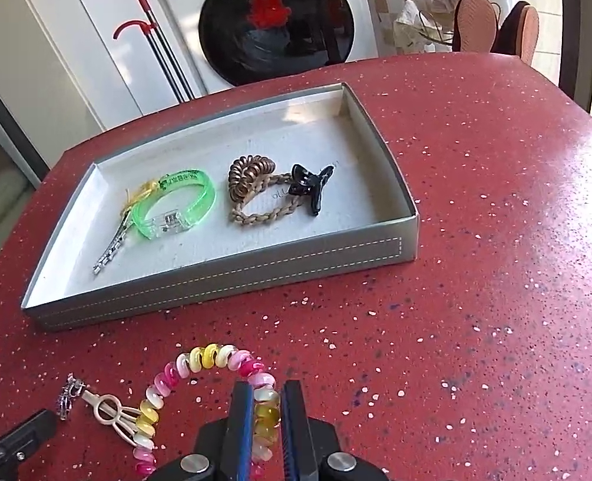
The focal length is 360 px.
(1) Depth of the point at <165, 243> from the viewer? Give it in cm. A rough figure will do.
Solution: around 27cm
(2) Where in the image can you see the red speckled tabletop?
Solution: <538, 371>
